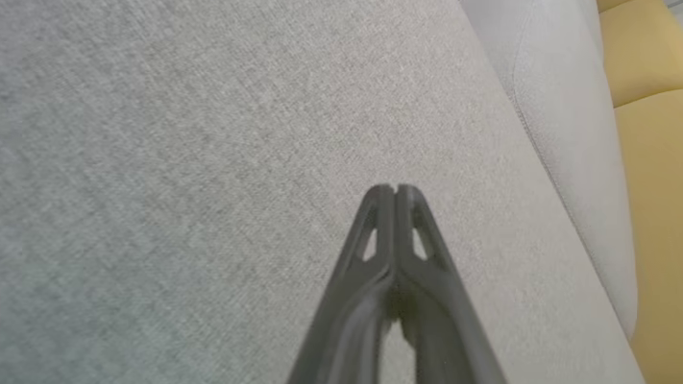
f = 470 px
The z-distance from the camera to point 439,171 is 0.25 m.
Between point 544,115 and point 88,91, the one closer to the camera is point 88,91.
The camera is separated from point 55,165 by 0.12 m.
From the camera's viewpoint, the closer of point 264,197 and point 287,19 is point 264,197.
